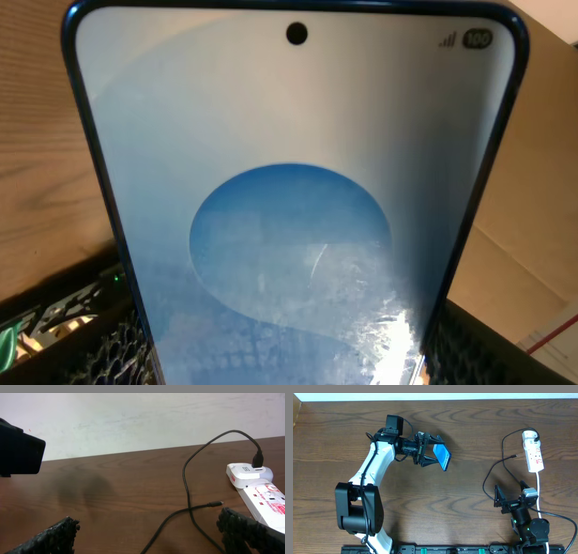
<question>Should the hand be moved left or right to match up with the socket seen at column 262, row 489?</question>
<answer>right</answer>
